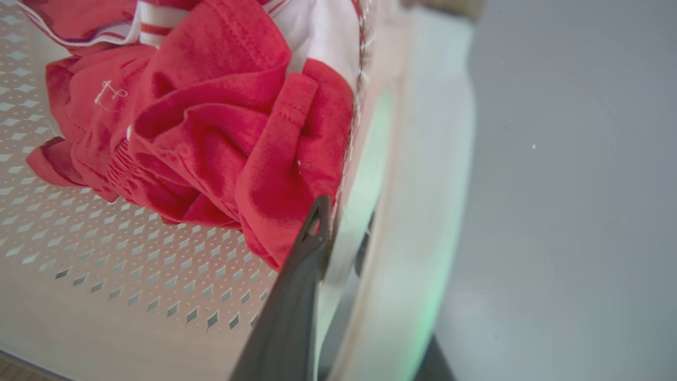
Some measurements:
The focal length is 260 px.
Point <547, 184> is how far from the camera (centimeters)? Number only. 20.5
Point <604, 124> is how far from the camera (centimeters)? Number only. 18.4
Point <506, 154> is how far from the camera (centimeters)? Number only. 20.0
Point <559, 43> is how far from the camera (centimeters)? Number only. 17.1
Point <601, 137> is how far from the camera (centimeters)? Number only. 18.7
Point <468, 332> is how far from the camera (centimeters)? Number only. 26.7
